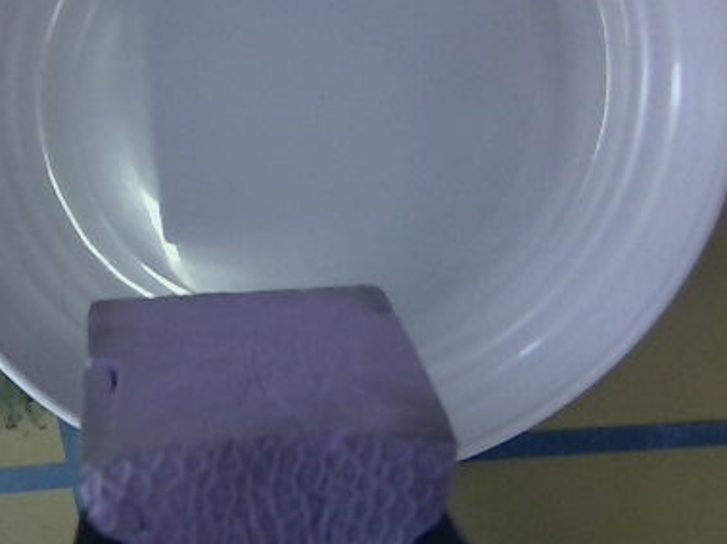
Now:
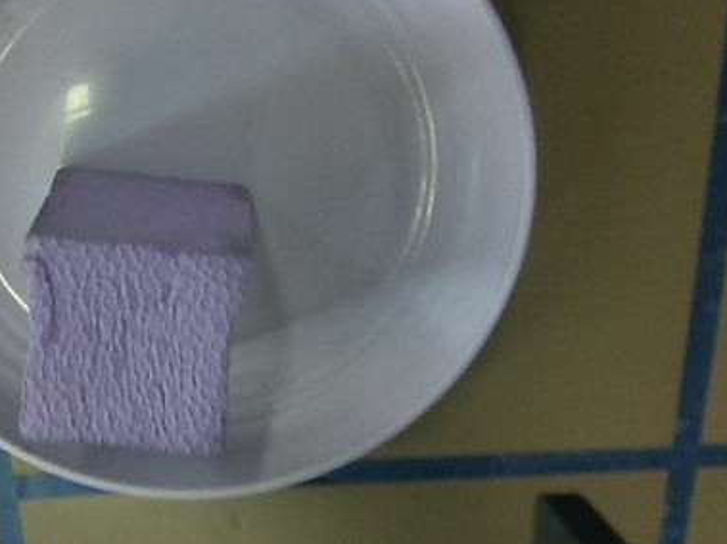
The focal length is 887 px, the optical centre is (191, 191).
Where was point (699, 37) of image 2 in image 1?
out of view
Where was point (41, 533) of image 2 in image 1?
hidden
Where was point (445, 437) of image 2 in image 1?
[597, 406]
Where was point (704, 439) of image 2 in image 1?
out of view
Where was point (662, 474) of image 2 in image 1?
out of view
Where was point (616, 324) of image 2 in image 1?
out of view
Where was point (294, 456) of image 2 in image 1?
hidden
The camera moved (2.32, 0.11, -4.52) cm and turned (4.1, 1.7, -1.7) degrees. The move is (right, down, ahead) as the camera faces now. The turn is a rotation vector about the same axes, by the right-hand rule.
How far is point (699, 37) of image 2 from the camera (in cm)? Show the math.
Match in image 1: out of view, so can't triangulate
Depth by eye: about 26.4 cm
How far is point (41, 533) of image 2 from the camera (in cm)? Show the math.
Match in image 1: hidden, so can't triangulate
Depth by eye: about 32.3 cm
